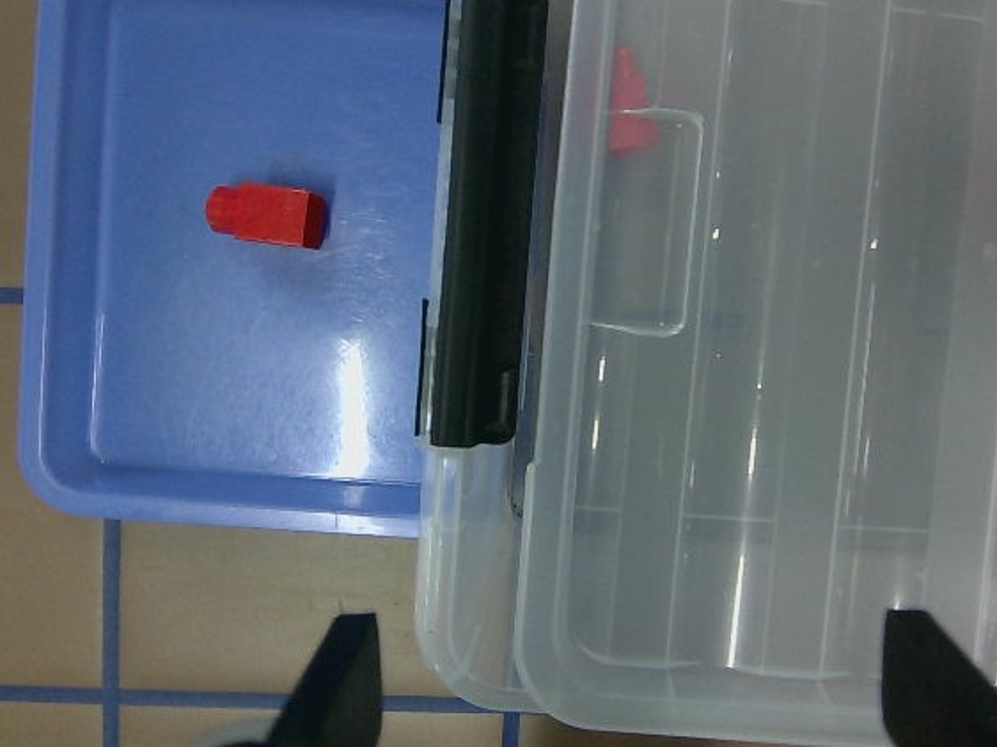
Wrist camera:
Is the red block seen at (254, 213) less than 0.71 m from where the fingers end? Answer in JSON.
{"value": true}
